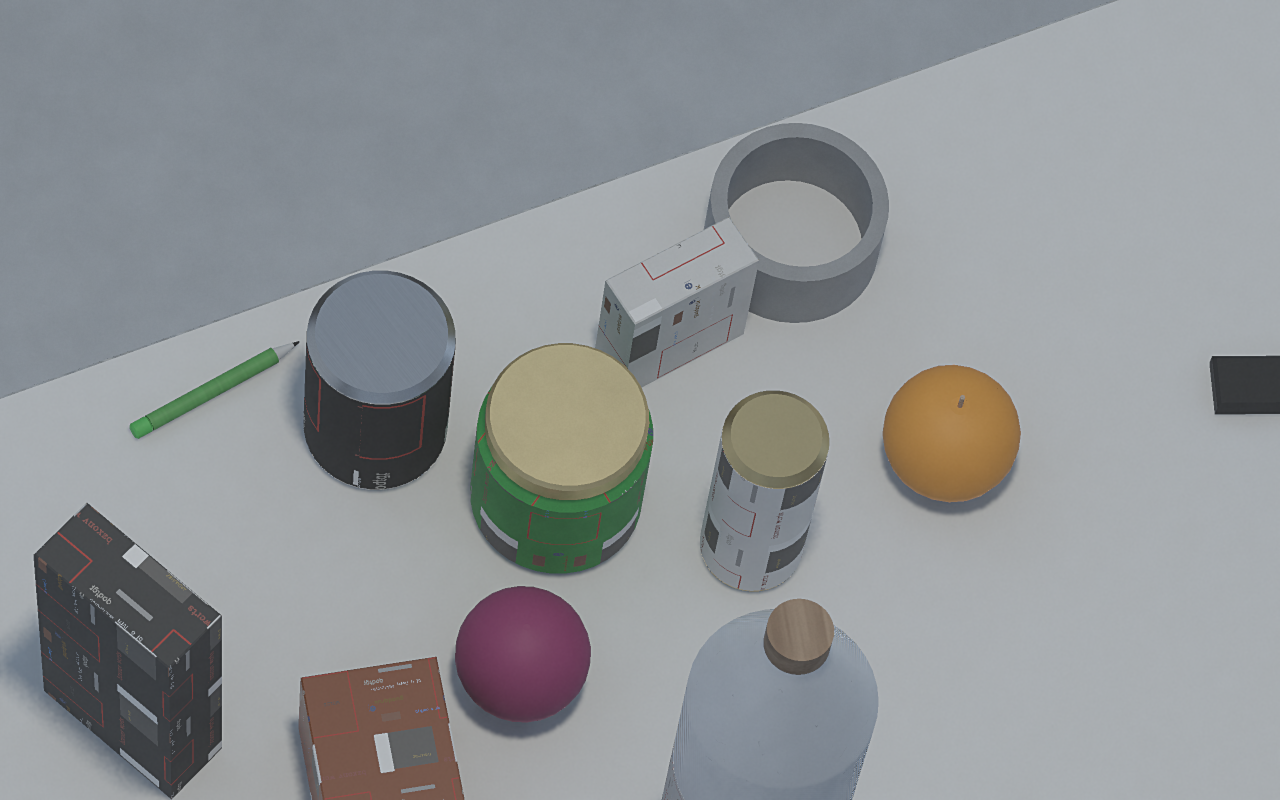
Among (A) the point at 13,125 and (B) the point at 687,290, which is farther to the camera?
(A) the point at 13,125

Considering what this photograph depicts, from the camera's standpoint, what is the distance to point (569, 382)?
2.532m

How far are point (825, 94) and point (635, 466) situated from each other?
1083 mm

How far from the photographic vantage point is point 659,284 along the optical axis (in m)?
2.577

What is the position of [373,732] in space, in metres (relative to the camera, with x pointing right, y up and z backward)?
(-0.130, -0.162, -2.480)

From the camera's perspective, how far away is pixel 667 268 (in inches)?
101.63

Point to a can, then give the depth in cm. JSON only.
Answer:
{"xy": [763, 490], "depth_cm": 248.8}

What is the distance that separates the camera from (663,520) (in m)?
2.615

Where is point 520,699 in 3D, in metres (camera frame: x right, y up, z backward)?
(-0.059, -0.148, -2.513)

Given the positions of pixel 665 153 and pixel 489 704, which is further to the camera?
pixel 665 153

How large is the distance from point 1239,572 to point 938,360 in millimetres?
192

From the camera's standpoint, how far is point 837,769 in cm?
230.9

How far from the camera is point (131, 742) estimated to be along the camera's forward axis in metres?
2.505

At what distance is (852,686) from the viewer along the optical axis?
7.544 feet

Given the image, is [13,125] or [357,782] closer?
[357,782]

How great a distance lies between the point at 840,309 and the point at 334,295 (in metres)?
0.292

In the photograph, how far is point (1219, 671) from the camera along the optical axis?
2601mm

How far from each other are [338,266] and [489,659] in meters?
1.011

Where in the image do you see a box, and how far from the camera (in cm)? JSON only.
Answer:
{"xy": [678, 303], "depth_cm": 257.6}
